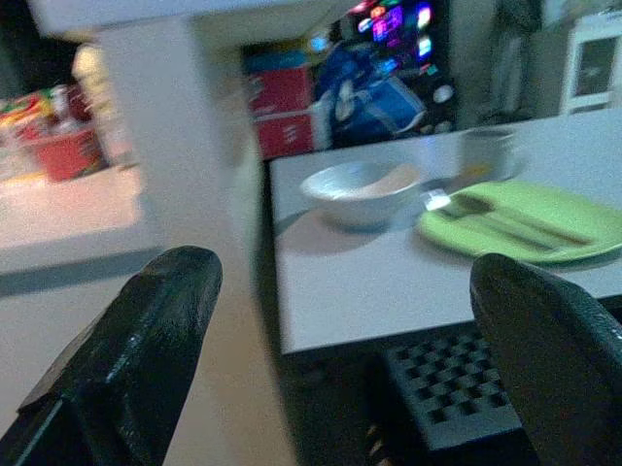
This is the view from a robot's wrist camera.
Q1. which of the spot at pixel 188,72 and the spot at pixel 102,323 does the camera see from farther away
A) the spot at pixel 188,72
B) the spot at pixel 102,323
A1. A)

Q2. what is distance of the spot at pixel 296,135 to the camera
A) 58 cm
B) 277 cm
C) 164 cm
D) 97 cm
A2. D)

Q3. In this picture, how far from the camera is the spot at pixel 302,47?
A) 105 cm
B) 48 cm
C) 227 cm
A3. A)

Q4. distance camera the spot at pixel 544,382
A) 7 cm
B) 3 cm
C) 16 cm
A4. A)

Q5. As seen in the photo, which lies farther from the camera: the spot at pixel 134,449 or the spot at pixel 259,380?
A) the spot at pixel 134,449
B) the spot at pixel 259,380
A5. B)

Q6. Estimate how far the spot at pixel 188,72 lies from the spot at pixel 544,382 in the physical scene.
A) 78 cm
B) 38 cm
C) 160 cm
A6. B)

